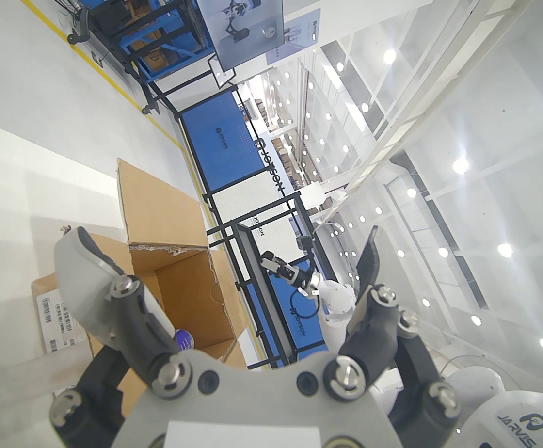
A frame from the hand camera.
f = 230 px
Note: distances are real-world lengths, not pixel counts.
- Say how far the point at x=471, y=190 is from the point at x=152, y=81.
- Roughly 564 centimeters in a straight line.
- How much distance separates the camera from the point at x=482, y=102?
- The depth is 416 centimeters.
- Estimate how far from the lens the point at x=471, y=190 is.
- Its depth is about 429 centimeters.
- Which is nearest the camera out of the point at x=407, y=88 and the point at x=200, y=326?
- Pretty sure it's the point at x=200, y=326.
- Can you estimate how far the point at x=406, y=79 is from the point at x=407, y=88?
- approx 17 centimeters
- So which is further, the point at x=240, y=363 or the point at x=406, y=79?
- The point at x=406, y=79 is deeper.
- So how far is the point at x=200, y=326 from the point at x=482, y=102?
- Looks like 602 centimeters.
